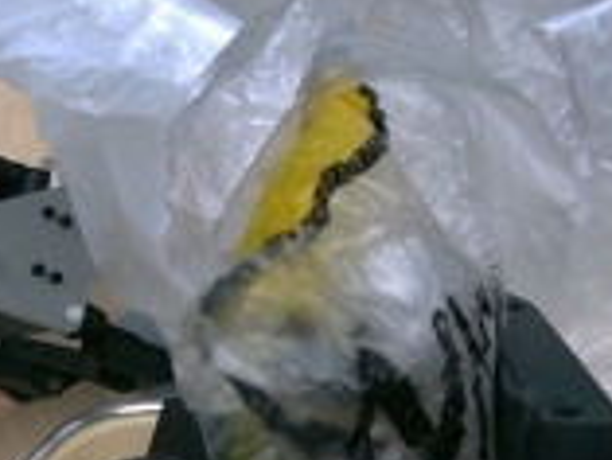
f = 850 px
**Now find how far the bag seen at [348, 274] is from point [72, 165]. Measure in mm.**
Estimated: 169 millimeters.

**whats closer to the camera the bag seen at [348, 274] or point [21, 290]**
The bag seen at [348, 274] is in front.

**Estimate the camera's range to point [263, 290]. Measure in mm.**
Point [263, 290] sits about 79 millimeters away.

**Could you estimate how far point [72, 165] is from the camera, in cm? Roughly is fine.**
Point [72, 165] sits about 23 centimeters away.

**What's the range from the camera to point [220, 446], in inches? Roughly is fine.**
Depth: 3 inches.

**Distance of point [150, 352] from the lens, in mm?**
Its depth is about 309 millimeters.

